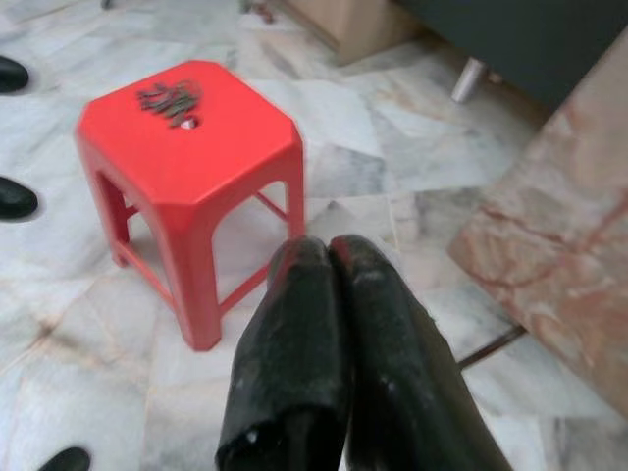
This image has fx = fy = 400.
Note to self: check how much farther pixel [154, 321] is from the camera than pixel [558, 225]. 272 mm
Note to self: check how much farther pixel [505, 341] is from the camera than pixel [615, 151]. 296 mm
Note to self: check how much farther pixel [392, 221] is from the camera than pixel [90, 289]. 220 mm
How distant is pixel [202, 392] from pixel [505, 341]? 620 mm
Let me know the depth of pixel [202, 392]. 784 mm
